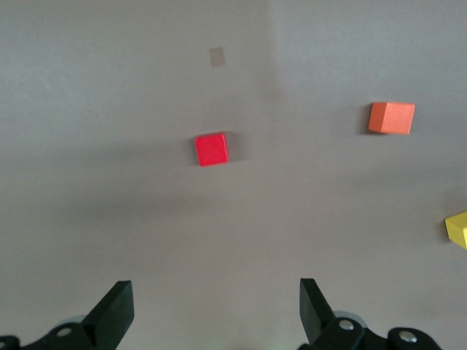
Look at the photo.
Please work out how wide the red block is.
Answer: I'd estimate 5.3 centimeters.
